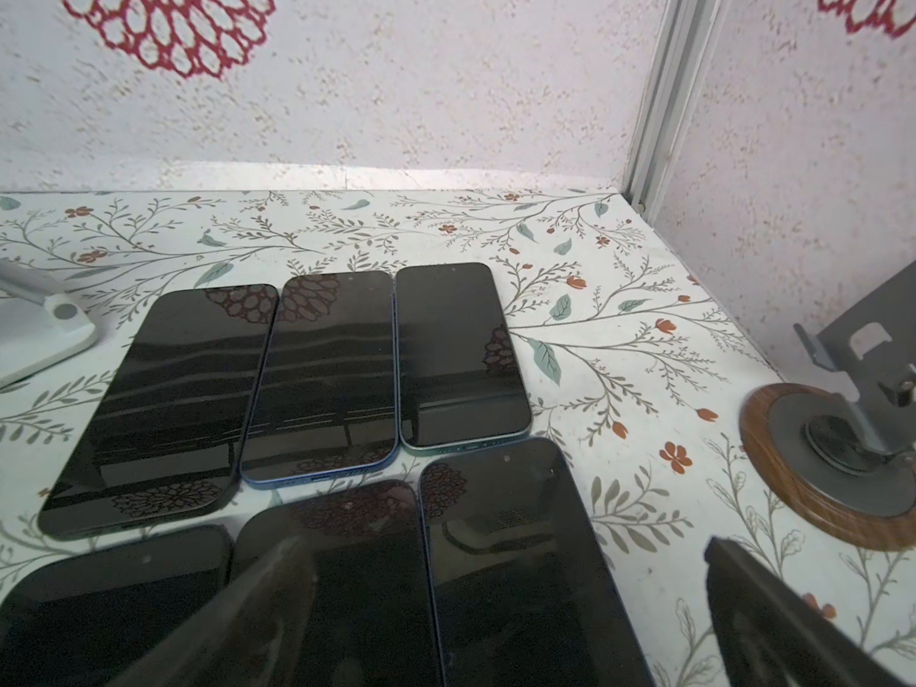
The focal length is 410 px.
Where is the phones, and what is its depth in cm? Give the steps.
Location: (334, 373)
Opposite edges: (258, 381), (395, 376)
Size in the image = sqrt((395 - 258)^2 + (381 - 376)^2) = 137 px
Real size: about 7.2 cm
Distance = focal length * real size / size in the image = 410 * 7.2 / 137 = 21.5 cm
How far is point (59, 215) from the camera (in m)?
0.330
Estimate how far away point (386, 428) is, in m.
0.210
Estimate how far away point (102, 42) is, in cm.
34.3
